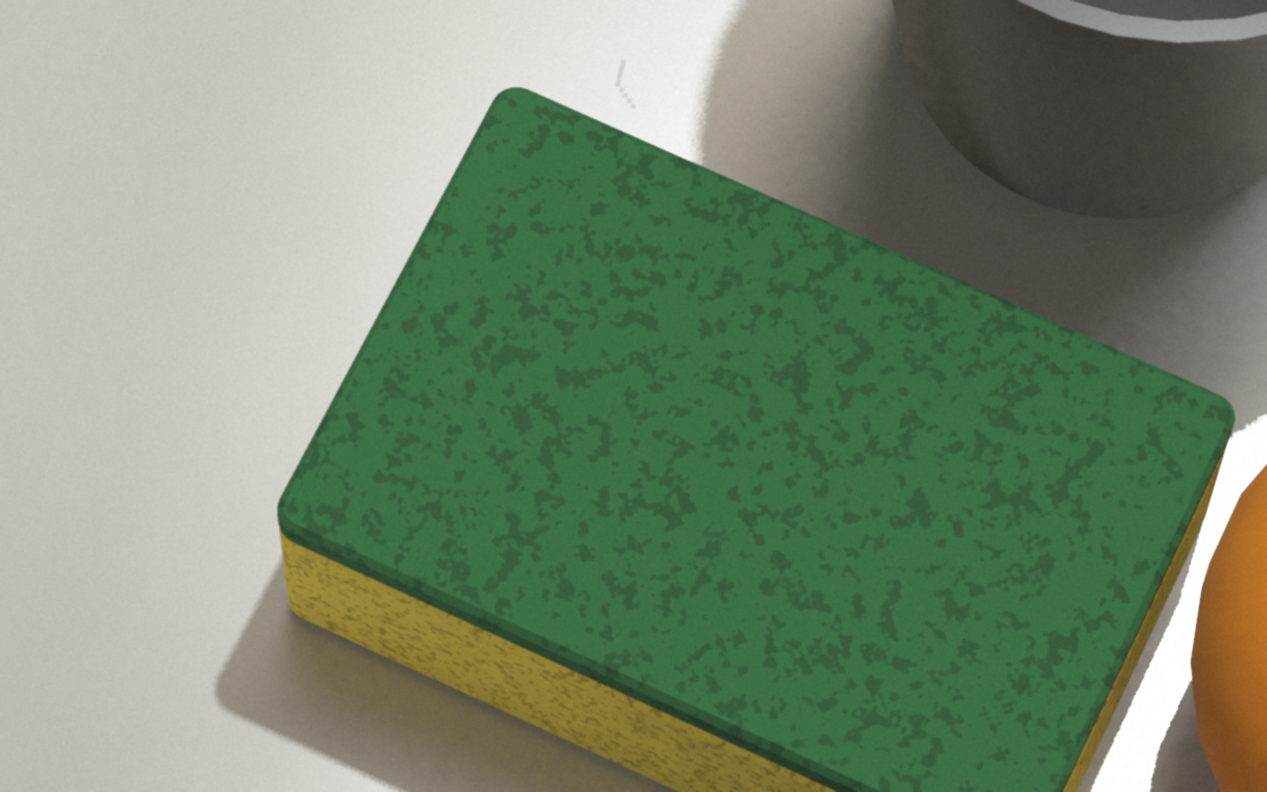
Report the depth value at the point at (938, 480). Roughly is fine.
76 cm
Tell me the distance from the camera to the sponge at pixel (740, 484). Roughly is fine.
76 cm
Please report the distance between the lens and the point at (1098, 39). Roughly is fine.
73 cm
